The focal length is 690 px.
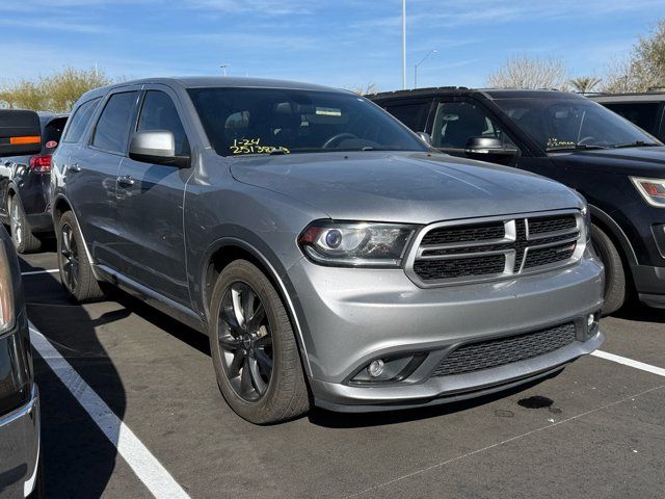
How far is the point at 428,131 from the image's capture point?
6.86 metres

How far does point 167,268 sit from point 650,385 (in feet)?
9.64

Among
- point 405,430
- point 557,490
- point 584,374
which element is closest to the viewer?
point 557,490

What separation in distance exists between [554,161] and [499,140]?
0.56 m

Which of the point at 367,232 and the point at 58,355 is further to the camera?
the point at 58,355

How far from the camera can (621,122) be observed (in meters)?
6.58

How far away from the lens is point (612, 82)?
28.6m

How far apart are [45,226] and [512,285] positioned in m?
6.81

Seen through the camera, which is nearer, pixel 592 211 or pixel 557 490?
pixel 557 490

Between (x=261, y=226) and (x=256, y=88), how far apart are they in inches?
66.7

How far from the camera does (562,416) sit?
3.62 metres

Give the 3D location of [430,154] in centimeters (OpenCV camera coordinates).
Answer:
(63, -61, 445)

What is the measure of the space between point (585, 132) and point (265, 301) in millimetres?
4165

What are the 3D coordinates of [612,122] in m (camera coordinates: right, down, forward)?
(2.64, -1.20, 6.52)

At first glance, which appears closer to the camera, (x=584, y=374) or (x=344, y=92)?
(x=584, y=374)

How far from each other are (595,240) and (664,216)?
0.52m

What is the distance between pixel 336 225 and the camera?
301 centimetres

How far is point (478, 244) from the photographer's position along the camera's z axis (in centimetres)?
313

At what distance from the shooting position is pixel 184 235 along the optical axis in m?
3.87

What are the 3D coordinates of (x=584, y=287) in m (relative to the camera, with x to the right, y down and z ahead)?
(1.27, 0.19, 3.48)

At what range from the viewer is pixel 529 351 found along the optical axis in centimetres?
332

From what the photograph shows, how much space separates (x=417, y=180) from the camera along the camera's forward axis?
11.1 feet

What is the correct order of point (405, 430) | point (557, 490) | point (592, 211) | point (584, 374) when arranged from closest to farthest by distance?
point (557, 490) < point (405, 430) < point (584, 374) < point (592, 211)
